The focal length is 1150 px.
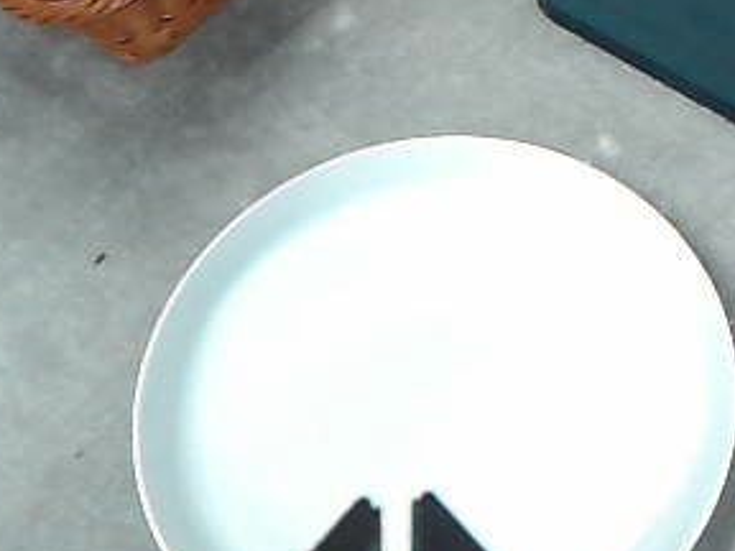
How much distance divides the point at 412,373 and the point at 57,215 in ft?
0.519

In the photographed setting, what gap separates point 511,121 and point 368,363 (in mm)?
109

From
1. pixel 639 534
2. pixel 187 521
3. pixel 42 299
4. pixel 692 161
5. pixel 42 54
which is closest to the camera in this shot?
pixel 639 534

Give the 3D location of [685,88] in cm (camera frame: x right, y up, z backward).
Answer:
(11.4, 6.7, -40.9)

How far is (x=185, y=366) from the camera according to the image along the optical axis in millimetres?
382

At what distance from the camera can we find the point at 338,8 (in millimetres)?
467

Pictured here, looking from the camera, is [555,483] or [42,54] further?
[42,54]

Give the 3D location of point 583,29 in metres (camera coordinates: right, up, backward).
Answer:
(0.081, 0.093, -0.431)

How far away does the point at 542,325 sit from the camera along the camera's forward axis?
372 mm

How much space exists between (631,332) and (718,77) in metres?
0.104

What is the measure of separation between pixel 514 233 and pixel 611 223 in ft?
0.108

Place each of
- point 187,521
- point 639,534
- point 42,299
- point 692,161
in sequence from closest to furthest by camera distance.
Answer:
point 639,534 < point 187,521 < point 692,161 < point 42,299

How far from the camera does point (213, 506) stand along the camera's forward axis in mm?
360

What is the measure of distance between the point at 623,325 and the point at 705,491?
0.062 metres

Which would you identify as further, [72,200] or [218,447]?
[72,200]

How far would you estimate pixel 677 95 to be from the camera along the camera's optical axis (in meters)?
0.412

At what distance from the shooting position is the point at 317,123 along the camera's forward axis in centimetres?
43.8

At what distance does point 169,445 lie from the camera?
368mm

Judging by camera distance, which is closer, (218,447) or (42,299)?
(218,447)

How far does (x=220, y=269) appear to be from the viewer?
0.396 metres

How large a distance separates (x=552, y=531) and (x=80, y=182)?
0.746 feet

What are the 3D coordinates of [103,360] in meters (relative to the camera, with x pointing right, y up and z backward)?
(-0.092, -0.030, -0.402)

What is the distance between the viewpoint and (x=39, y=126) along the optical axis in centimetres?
46.6
